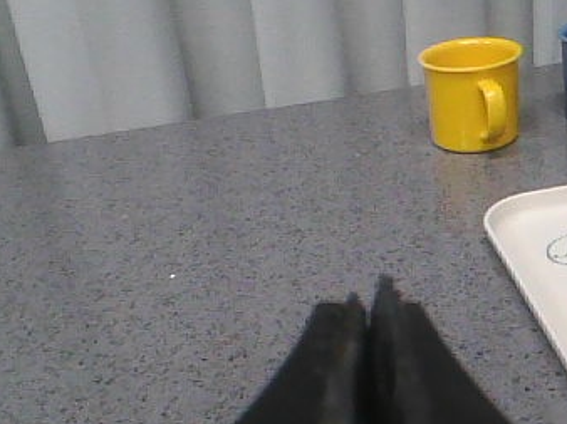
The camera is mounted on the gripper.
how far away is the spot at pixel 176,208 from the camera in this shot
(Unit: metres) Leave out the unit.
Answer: 0.603
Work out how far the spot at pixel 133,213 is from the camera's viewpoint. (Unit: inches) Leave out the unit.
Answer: 24.0
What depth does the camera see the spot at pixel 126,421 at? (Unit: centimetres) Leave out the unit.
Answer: 39.7
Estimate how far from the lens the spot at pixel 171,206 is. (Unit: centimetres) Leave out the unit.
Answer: 60.7
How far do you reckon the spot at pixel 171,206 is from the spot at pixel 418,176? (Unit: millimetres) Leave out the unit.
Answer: 180
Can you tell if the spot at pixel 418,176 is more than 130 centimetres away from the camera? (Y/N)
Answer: N
